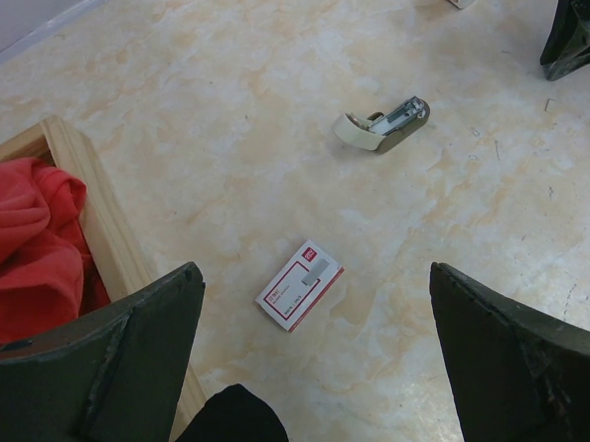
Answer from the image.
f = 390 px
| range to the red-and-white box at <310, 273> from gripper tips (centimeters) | 17.2 |
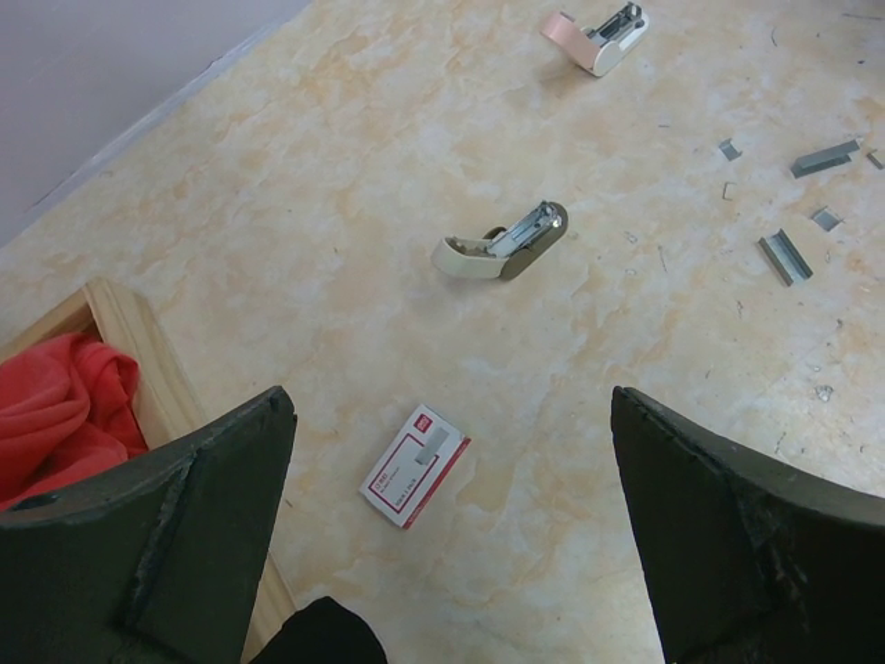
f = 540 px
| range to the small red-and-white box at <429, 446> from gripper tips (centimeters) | 19.5 |
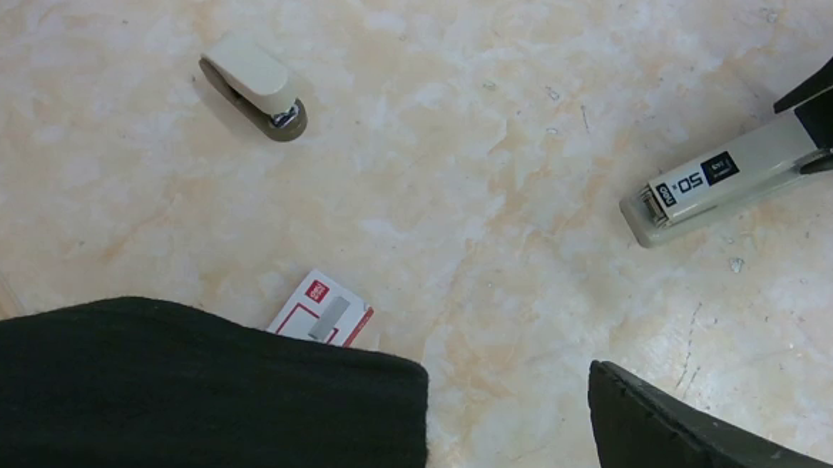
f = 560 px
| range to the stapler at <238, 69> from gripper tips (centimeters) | 22.5 |
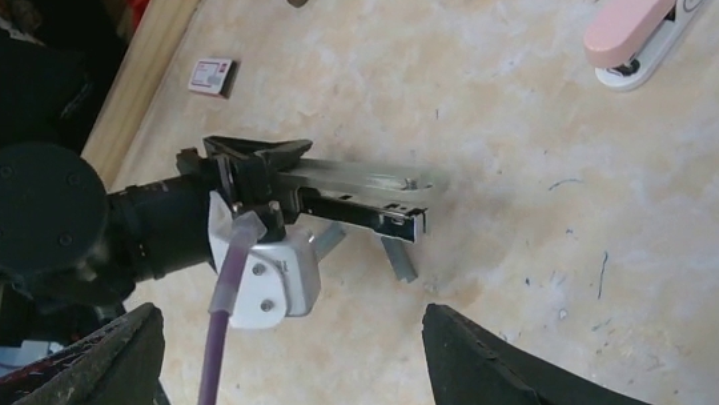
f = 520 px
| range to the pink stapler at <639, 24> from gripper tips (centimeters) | 22.1 |
